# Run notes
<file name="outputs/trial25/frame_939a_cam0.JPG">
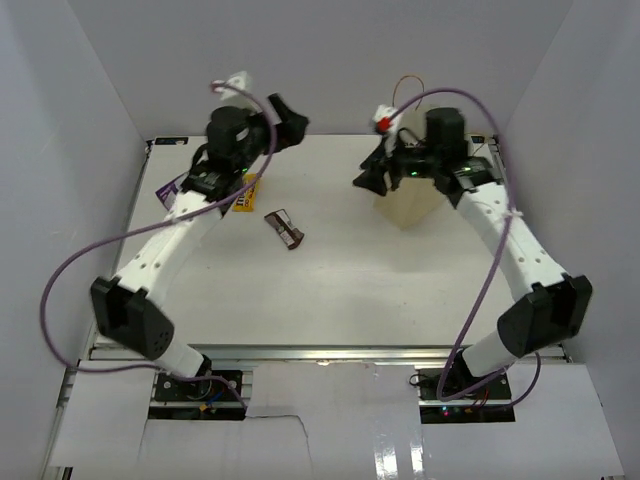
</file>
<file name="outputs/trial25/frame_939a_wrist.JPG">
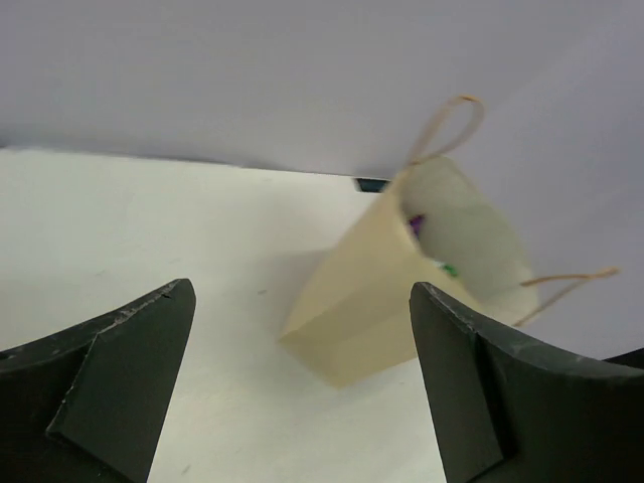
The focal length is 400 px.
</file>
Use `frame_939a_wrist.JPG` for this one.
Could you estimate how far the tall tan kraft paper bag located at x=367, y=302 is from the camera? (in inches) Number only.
17.4

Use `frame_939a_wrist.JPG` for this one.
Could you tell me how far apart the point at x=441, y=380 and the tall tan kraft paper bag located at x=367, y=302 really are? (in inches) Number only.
13.1

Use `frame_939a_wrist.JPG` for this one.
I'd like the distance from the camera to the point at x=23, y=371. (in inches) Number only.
2.6

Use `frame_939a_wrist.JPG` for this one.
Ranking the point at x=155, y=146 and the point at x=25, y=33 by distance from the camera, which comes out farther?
point at x=155, y=146

